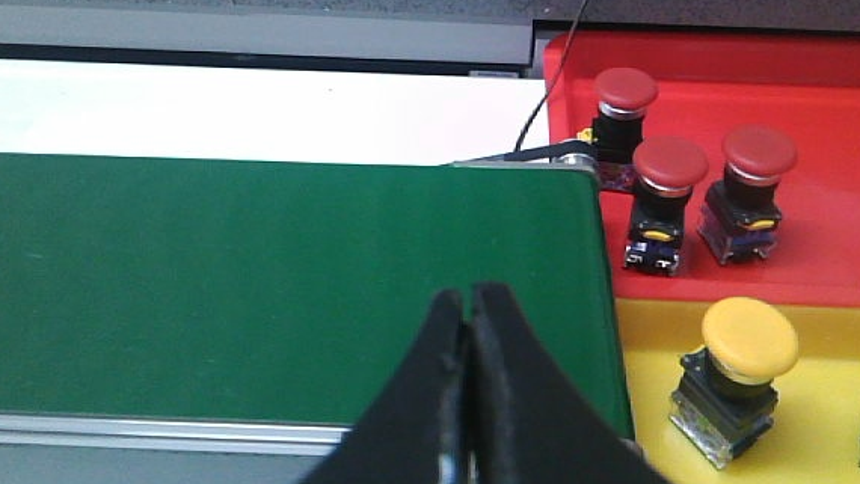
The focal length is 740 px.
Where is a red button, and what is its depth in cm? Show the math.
Location: (673, 163)
Edge pixels: (634, 162), (706, 162)
Size in pixels = 706 − 634 = 72 px
True size ≈ 3.7 cm
Depth = focal length × true size ÷ size in pixels = 740 × 3.7 ÷ 72 = 38.0 cm
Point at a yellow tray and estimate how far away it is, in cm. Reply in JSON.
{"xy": [801, 475], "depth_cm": 33.7}
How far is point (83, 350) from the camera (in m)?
0.30
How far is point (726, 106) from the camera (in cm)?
54.8
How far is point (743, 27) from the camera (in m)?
0.54
